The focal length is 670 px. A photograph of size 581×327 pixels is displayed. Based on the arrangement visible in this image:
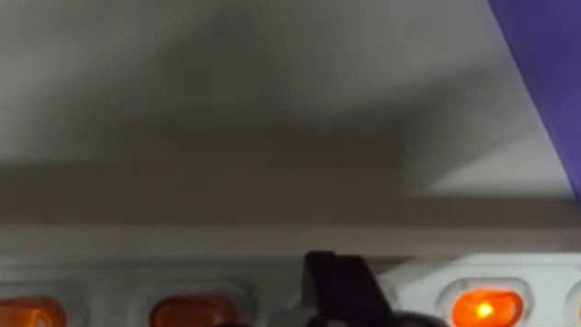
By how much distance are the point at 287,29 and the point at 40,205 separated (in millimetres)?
86

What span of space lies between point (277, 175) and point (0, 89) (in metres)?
0.082

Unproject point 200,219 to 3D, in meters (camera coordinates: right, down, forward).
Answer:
(-0.027, 0.017, 0.199)

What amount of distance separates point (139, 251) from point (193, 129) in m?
0.046

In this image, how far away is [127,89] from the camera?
0.185 metres

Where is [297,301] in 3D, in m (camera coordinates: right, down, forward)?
(0.002, 0.036, 0.173)

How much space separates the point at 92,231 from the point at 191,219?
3.2 centimetres

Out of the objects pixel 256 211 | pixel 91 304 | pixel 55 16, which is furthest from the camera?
pixel 256 211

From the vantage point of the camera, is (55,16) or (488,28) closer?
(55,16)

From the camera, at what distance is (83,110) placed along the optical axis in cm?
18.2

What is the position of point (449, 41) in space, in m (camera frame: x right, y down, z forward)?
(0.048, -0.037, 0.217)

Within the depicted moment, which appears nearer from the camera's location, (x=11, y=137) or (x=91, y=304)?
(x=91, y=304)

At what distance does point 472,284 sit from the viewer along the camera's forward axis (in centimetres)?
18.8

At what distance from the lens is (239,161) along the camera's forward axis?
20.0cm

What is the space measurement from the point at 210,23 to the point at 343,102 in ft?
0.153

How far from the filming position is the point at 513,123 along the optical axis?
230mm

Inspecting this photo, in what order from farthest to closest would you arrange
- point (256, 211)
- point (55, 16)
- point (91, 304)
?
point (256, 211) → point (55, 16) → point (91, 304)

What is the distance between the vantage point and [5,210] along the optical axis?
179mm

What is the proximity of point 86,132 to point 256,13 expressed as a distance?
2.29 inches

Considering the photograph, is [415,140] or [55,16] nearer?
[55,16]

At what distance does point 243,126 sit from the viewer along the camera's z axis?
0.199 meters

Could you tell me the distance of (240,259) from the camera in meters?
0.166

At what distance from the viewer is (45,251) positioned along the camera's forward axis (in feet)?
0.502
